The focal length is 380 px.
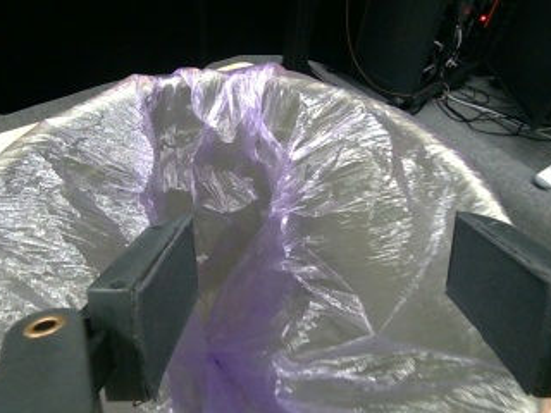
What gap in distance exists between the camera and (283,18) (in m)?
1.507

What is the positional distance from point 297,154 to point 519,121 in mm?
1859

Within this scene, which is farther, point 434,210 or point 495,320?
point 434,210

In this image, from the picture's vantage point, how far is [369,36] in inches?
61.36

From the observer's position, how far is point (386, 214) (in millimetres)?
164

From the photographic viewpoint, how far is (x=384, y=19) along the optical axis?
1.468 meters

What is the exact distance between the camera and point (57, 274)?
0.436 feet

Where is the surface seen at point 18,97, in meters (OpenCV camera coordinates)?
(-0.733, -0.312, 1.087)

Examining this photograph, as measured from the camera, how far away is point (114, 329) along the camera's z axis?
0.065 metres

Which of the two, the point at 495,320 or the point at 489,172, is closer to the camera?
the point at 495,320

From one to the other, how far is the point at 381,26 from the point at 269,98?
151.2cm

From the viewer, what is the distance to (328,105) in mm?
191

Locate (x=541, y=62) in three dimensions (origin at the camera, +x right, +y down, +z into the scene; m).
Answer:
(1.030, -0.556, 1.401)

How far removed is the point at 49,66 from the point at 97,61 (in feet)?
0.446

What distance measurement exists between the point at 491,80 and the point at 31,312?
2202 millimetres

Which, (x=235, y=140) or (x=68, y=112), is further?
(x=235, y=140)

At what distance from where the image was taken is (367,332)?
14.6cm
